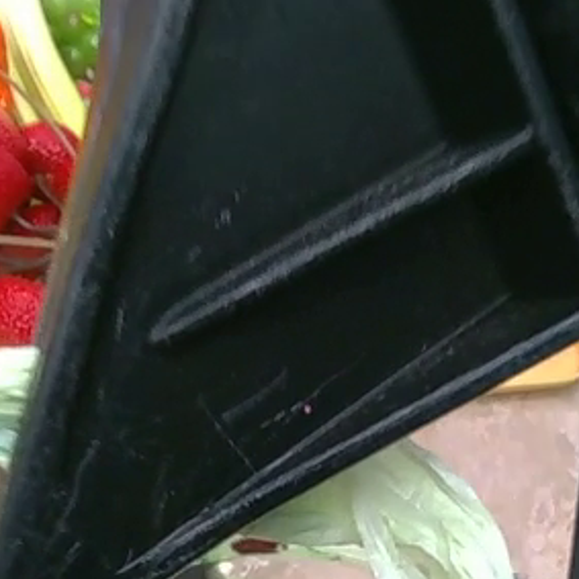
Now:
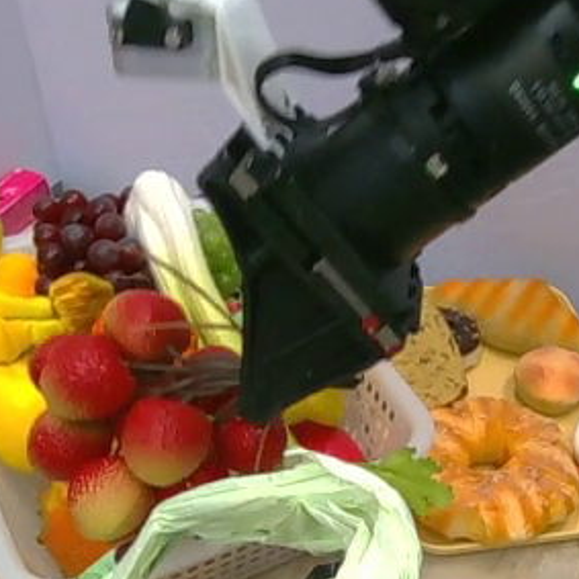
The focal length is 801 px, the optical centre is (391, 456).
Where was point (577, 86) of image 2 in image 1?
moved
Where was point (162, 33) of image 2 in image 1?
moved
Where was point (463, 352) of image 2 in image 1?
hidden
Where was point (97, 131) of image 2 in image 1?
out of view
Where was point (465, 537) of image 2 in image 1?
hidden
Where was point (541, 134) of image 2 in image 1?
moved
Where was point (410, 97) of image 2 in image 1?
out of view
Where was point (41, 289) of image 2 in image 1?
out of view
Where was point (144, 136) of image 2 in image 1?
out of view
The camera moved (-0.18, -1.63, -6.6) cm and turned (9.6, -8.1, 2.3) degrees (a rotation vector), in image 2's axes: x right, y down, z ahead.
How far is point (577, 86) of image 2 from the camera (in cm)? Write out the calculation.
In image 1: it moved, so can't triangulate
Depth ≈ 25.6 cm
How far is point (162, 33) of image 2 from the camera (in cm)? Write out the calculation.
In image 1: it moved, so can't triangulate
Depth ≈ 26.6 cm
